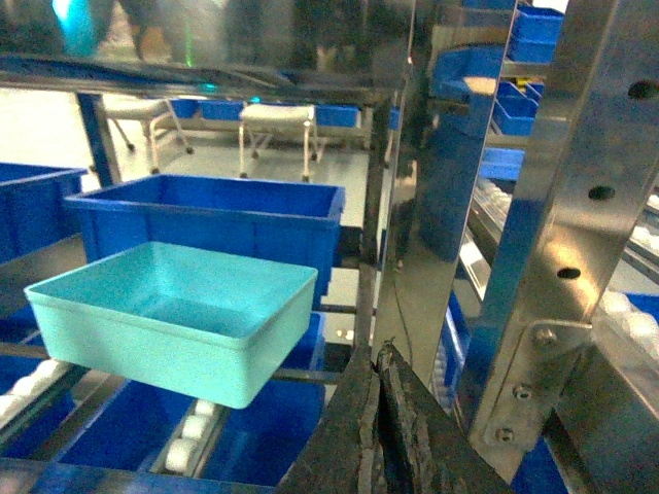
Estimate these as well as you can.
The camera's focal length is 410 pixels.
Between the spot at 154,309 and the bolted post seen at 556,257, the one that comes first in depth is the bolted post seen at 556,257.
The distance from the camera to the spot at 295,326 is 591 millimetres.
Relative to the camera, the spot at 369,471 sits at a depth of 72 millimetres.
The difference in camera distance, the bin seen at 175,309 minus the spot at 369,371, is 628 millimetres.
From where the picture was taken, the spot at 394,202 is about 194 millimetres away.
The camera depth at the spot at 629,80 is 183 millimetres.
Along the camera's viewing axis, the spot at 47,316 is 521 millimetres out.
Taking depth into account, the bolted post seen at 556,257 and the spot at 369,371 are 192 millimetres apart.
